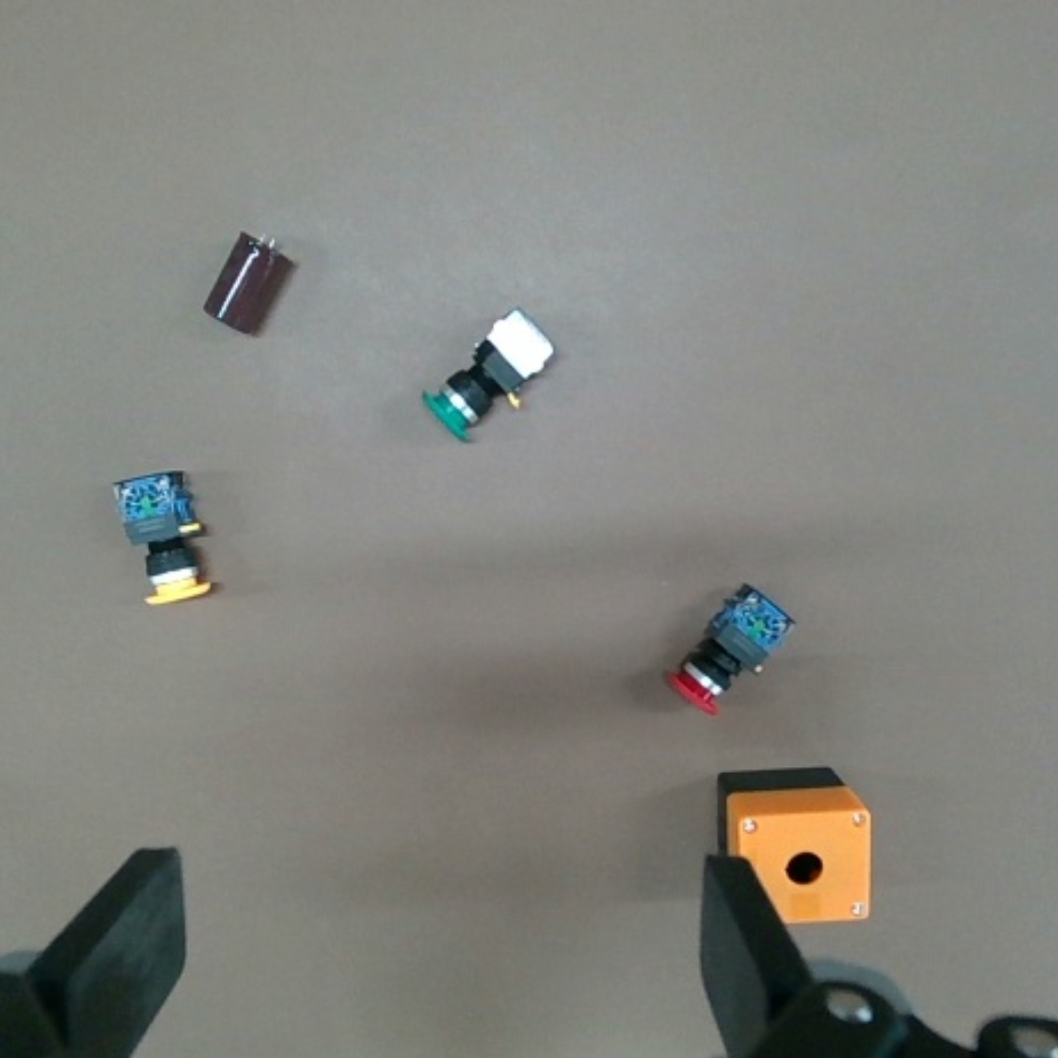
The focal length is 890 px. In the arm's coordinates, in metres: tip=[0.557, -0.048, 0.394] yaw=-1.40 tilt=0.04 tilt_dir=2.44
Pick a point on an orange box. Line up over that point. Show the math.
Orange box: pixel (800, 823)
Where the gripper would land: (506, 556)
Offset right in the image ≈ 0.172 m
Offset up in the image ≈ -0.152 m
Image right, in the arm's axes = (cos(yaw), sin(yaw)) = (cos(-1.40), sin(-1.40)) = (0.170, -0.985)
Image up, in the arm's axes = (-sin(yaw), cos(yaw)) = (0.985, 0.170)
Move = offset right · image right + offset up · image up = 0.172 · (0.170, -0.985) + (-0.152) · (0.985, 0.170) = (-0.120, -0.195) m
New position = tip + move = (0.557, -0.048) + (-0.120, -0.195) = (0.437, -0.243) m
Length of the move = √((-0.120)² + (-0.195)²) = 0.229 m
Lined up before the move (within 0.02 m)? 0.229 ≥ 0.02, so no
